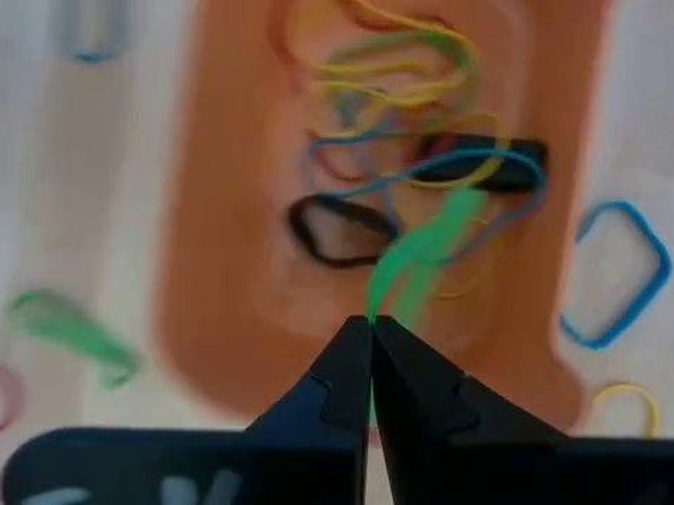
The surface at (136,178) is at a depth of 0.227m.
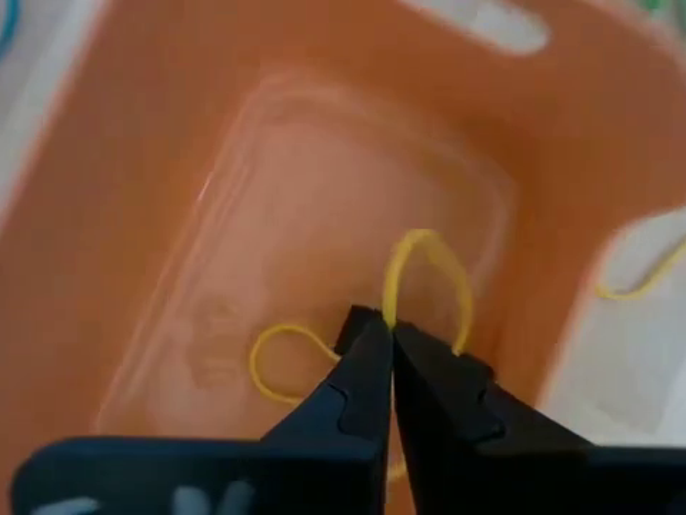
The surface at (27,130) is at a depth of 0.169m.
